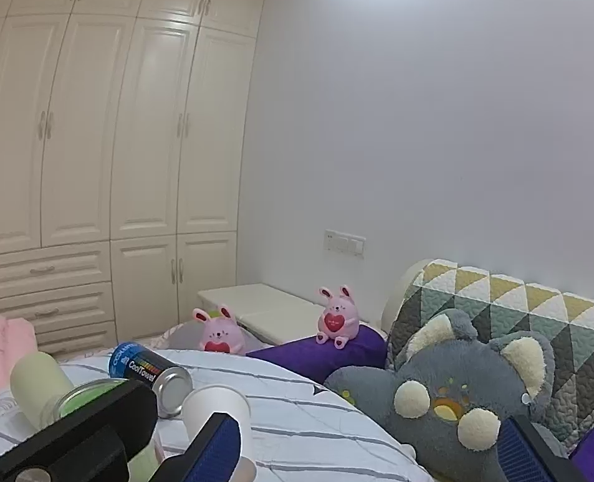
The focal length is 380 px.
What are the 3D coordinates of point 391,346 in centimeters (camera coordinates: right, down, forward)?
(26.8, 30.1, 104.9)

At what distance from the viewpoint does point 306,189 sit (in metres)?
1.807

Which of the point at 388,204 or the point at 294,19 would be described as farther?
the point at 294,19

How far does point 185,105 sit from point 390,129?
124.7 centimetres

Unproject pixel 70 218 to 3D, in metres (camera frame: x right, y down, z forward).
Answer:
(-1.188, -0.173, 1.765)

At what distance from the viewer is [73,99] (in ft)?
5.524

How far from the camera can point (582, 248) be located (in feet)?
2.735

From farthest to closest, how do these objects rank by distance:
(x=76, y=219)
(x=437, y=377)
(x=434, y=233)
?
(x=76, y=219) > (x=434, y=233) > (x=437, y=377)

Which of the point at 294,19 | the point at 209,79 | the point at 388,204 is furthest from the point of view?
the point at 209,79

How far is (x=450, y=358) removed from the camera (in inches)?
31.18

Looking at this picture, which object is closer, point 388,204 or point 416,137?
point 416,137

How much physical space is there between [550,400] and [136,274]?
1996 millimetres

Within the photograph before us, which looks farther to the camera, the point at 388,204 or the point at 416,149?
the point at 388,204

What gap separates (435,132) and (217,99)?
140.9 centimetres

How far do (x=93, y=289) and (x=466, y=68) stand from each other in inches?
77.73

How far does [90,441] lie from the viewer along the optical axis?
6.4cm

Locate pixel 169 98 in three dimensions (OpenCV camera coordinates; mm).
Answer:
(-736, -825, 2008)

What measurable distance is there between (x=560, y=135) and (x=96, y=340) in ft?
7.394

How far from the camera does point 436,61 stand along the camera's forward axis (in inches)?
48.60

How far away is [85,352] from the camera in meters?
1.830

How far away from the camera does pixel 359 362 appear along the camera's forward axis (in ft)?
3.221

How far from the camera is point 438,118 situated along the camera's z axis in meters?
1.233

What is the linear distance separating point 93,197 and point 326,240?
4.086 feet
